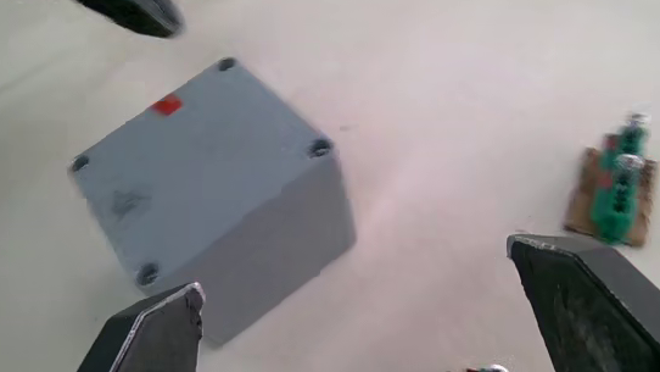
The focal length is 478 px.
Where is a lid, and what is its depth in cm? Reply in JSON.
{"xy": [193, 167], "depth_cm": 15.6}
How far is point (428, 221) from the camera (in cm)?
19.5
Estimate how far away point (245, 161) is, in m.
0.153
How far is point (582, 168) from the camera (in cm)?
19.4
